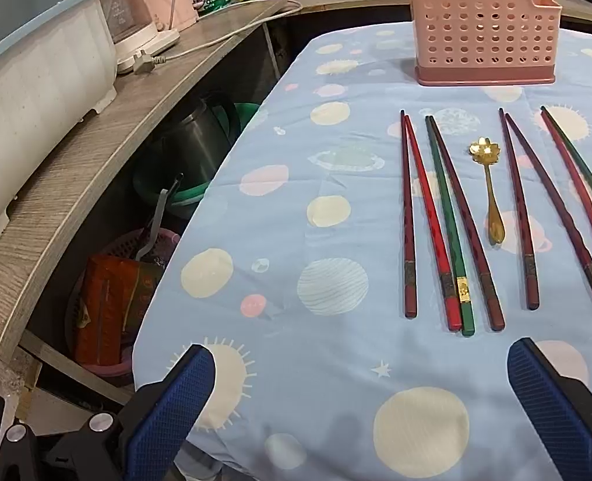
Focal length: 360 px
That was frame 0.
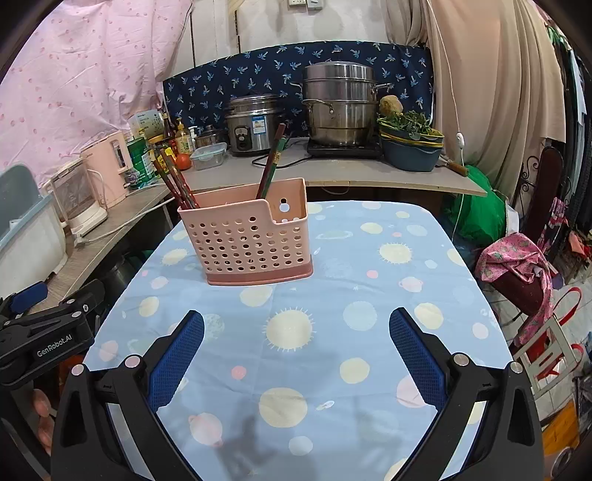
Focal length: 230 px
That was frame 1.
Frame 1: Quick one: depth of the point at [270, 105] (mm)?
788 millimeters or so.
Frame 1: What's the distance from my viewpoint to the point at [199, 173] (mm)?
Maybe 792 millimeters.
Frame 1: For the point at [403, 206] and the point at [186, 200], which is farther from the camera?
The point at [403, 206] is deeper.
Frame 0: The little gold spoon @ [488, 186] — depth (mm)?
The camera is 257 millimeters from the little gold spoon @ [488, 186].
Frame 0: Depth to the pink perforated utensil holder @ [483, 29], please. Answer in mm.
308 millimeters or so.
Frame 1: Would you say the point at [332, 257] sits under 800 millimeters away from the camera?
Yes
